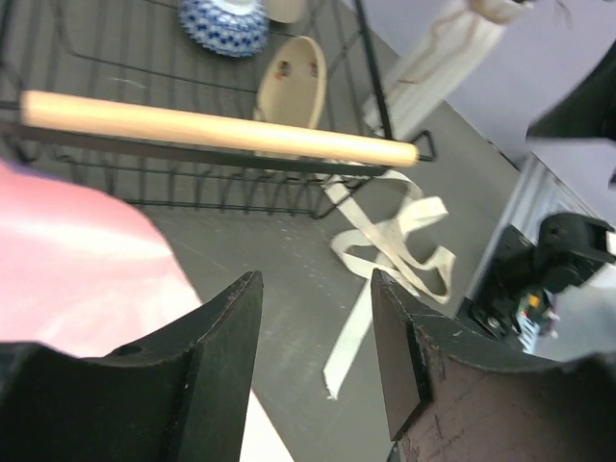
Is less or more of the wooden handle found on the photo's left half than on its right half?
more
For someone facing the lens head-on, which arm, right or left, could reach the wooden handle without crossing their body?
right
